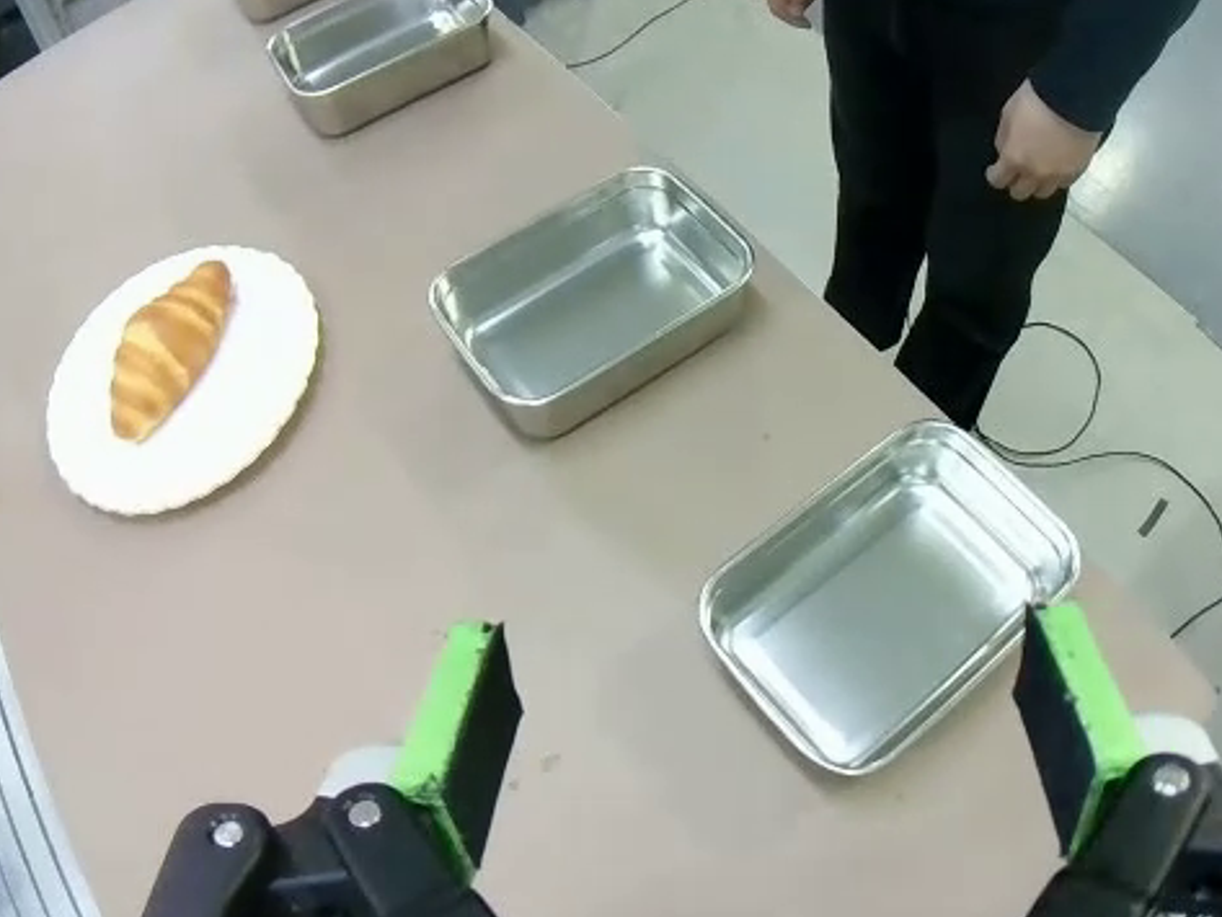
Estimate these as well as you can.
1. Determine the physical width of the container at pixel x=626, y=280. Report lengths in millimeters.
189 mm
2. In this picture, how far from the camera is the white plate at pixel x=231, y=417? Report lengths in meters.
0.561 m
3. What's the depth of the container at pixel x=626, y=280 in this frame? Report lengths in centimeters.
63.1 cm
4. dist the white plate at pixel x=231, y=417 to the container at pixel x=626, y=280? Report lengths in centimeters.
28.4 cm
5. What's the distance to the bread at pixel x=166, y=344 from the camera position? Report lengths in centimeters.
55.3 cm
